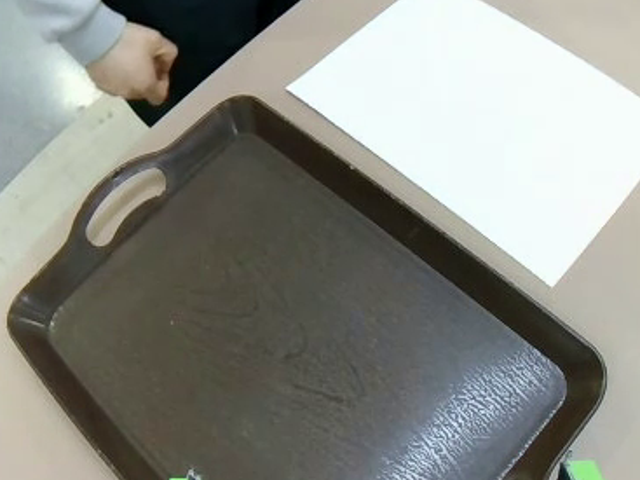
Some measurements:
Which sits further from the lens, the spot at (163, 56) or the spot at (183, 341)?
spot at (163, 56)
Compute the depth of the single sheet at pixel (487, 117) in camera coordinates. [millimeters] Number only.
534
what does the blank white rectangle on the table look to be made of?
it looks like it's made of paper.
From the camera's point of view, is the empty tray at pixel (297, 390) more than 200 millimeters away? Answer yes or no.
Yes
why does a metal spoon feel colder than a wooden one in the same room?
metal conducts heat away from your hand faster than wood does.
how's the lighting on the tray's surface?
it's bright enough to see well, with a shiny glare near the lower right of the tray.
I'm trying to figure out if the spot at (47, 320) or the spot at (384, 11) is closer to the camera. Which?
spot at (47, 320)
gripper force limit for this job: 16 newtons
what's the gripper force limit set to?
16 newtons
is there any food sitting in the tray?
no, it's empty
